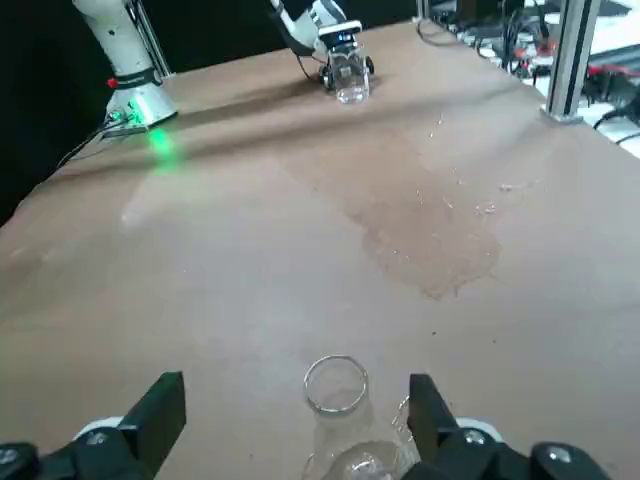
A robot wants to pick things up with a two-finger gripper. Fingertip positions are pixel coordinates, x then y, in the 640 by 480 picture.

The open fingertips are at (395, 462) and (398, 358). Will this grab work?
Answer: No

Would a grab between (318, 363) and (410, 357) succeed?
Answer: No

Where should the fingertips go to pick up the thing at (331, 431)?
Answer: [[293, 399], [391, 395]]

